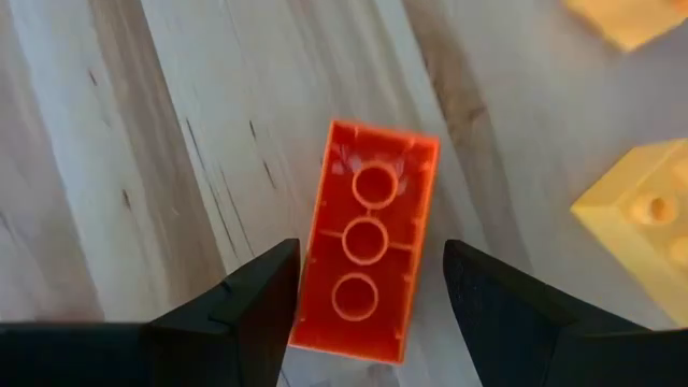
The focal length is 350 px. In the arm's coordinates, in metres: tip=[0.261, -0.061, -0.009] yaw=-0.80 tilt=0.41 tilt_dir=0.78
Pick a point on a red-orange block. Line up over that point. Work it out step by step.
Red-orange block: at (359, 263)
Going straight down, the gripper lands at: (378, 257)
Offset right in the image: about -0.006 m
Offset up in the image: about -0.001 m
Image right, in the arm's axes = (cos(yaw), sin(yaw)) = (cos(-0.80), sin(-0.80)) = (0.697, -0.717)
Image up, in the arm's axes = (-sin(yaw), cos(yaw)) = (0.717, 0.697)
Move = offset right * image right + offset up * image up = -0.006 * (0.697, -0.717) + (-0.001) * (0.717, 0.697) = (-0.005, 0.004) m
New position = tip + move = (0.261, -0.061) + (-0.005, 0.004) = (0.256, -0.057) m
Length of the move = sqrt((-0.005)^2 + 0.004^2) = 0.006 m
Already lined up (within 0.02 m)? 0.006 < 0.02, so yes
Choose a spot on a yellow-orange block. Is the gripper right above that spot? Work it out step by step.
Yellow-orange block: at (631, 209)
Going straight down, the gripper lands at: (378, 257)
Offset right in the image: about 0.074 m
Offset up in the image: about 0.015 m
Image right, in the arm's axes = (cos(yaw), sin(yaw)) = (cos(-0.80), sin(-0.80)) = (0.697, -0.717)
Image up, in the arm's axes = (-sin(yaw), cos(yaw)) = (0.717, 0.697)
Move = offset right * image right + offset up * image up = 0.074 * (0.697, -0.717) + 0.015 * (0.717, 0.697) = (0.062, -0.043) m
New position = tip + move = (0.261, -0.061) + (0.062, -0.043) = (0.323, -0.104) m
Length of the move = sqrt(0.062^2 + (-0.043)^2) = 0.075 m
Lined up (within 0.02 m)? 0.075 >= 0.02, so no
